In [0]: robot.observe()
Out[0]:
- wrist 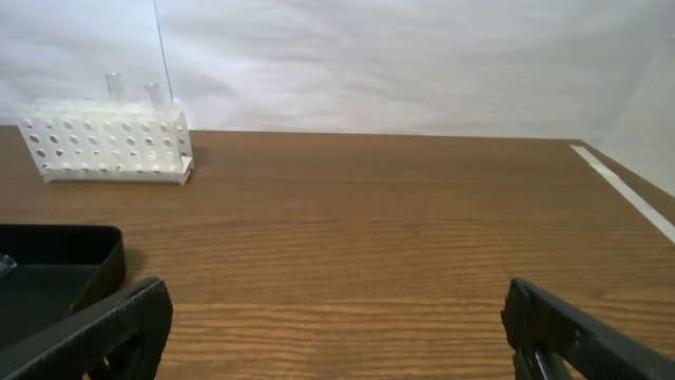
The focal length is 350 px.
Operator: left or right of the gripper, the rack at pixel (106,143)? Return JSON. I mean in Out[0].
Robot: {"result": "left"}
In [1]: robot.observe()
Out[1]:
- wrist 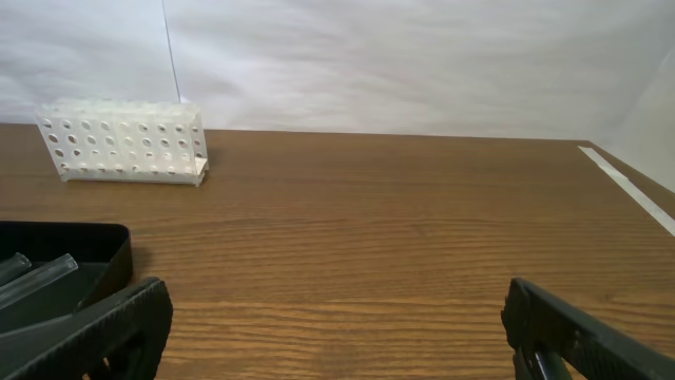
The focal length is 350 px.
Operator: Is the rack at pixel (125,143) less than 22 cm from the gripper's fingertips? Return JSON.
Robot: {"result": false}
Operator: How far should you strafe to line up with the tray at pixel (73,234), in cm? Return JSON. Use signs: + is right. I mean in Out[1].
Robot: {"right_cm": -25.2}
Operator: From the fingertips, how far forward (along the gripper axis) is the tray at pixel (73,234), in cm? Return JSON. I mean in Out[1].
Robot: {"result_cm": 15.5}
